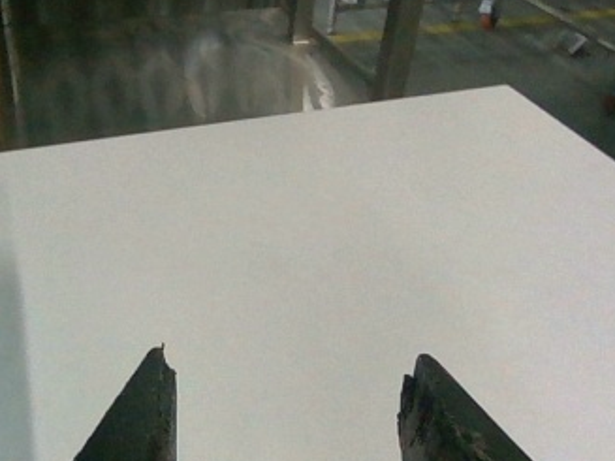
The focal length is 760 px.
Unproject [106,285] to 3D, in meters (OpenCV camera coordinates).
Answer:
(-0.144, 0.040, 0.528)

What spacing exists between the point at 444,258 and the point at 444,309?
0.195ft

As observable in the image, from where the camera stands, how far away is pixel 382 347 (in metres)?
0.515

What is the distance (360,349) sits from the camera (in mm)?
512

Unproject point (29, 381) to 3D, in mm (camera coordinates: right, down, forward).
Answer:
(-170, 92, 447)

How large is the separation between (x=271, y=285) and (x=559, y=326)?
8.00 inches

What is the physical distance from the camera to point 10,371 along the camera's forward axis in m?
0.450

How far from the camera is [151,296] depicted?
524 mm

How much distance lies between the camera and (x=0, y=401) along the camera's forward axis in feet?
1.415

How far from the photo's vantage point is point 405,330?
0.532 metres

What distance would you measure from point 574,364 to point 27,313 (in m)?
0.366

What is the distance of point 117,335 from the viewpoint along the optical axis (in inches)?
19.26

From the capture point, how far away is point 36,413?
0.429 metres

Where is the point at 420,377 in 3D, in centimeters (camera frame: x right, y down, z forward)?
(1.4, 1.9, 10.0)

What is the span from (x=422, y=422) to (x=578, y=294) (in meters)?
0.534

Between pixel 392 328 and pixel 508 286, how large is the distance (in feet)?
0.354

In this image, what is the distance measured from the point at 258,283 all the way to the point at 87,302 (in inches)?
4.85

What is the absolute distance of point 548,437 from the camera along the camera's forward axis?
47.2 centimetres
